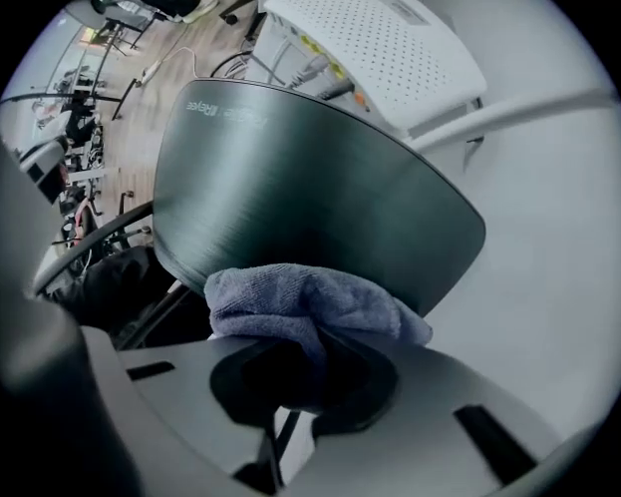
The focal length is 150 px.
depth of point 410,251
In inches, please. approximately 3.0 in
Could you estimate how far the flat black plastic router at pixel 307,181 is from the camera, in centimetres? approximately 7.3 cm
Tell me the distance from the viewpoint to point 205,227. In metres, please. approximately 0.093 m
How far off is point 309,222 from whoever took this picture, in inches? approximately 3.2 in
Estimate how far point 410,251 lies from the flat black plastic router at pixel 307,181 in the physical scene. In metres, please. approximately 0.069 m
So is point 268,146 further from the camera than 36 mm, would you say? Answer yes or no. yes
